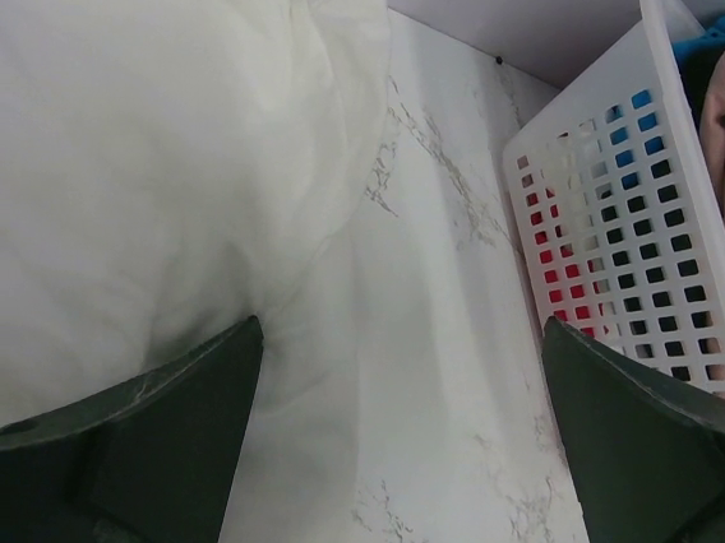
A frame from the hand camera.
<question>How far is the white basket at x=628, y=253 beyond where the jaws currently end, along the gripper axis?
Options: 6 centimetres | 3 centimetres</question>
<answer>6 centimetres</answer>
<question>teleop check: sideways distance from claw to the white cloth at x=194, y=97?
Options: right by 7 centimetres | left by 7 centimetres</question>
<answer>left by 7 centimetres</answer>
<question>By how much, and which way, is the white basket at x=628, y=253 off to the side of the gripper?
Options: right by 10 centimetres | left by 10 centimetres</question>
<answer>right by 10 centimetres</answer>
